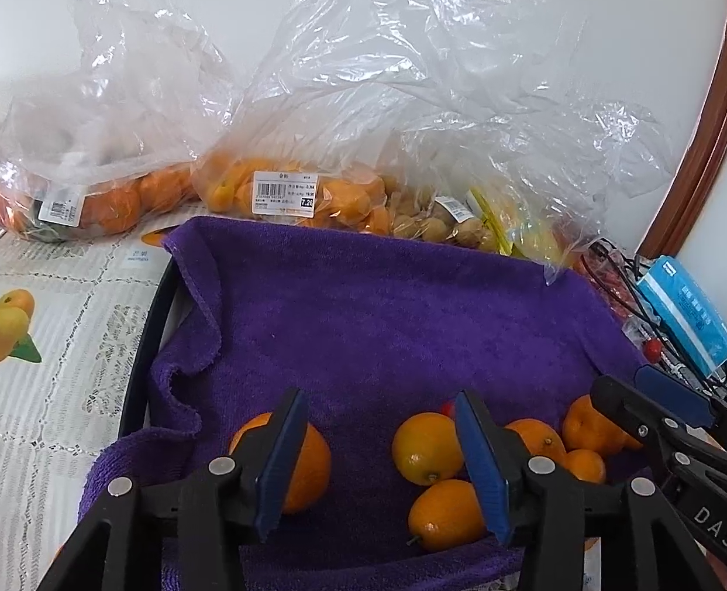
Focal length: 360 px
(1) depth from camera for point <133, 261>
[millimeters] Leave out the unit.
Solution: 217
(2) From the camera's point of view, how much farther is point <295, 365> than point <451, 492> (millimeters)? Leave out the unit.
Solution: 66
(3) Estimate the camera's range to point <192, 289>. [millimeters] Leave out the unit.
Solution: 181
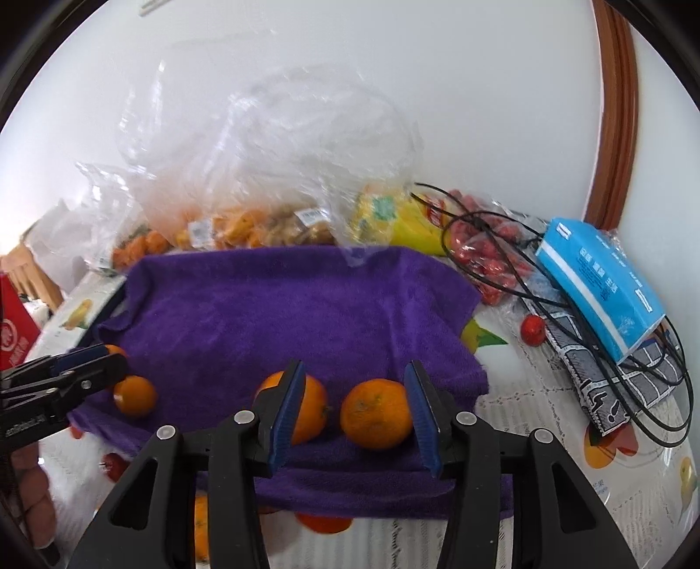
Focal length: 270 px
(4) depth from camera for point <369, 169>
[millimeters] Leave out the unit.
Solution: 231
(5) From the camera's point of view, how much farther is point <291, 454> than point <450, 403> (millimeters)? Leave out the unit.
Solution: 56
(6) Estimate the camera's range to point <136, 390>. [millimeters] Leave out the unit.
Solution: 137
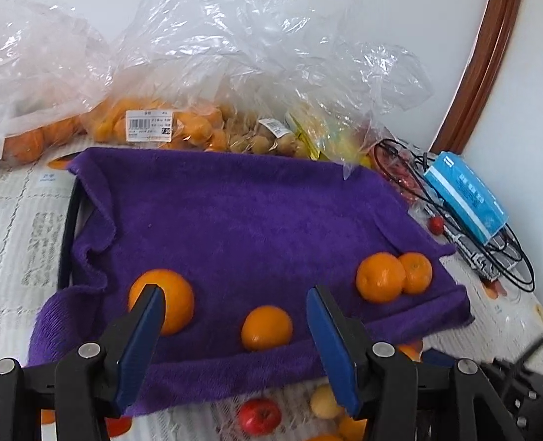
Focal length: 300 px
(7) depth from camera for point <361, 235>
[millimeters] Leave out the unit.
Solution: 325
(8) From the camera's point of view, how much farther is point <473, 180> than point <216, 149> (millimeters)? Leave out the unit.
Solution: 58
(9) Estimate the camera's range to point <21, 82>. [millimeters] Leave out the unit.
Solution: 166
